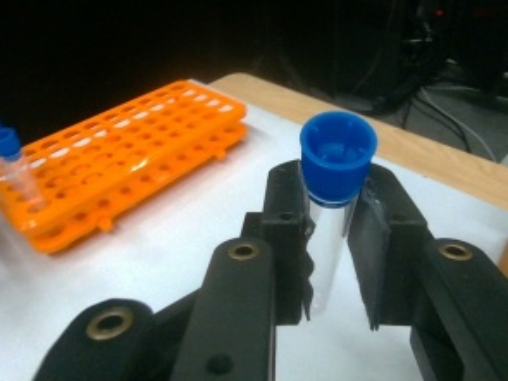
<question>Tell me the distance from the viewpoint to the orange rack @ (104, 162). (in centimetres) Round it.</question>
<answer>34</answer>
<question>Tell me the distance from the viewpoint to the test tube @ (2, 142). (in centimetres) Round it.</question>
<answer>26</answer>
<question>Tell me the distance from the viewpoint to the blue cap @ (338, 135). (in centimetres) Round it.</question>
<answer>7</answer>
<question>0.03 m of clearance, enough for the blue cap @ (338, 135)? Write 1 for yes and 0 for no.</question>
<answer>1</answer>
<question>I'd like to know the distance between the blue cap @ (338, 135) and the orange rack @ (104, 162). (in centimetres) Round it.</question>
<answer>33</answer>
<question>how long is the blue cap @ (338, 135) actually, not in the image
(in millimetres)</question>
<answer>18</answer>
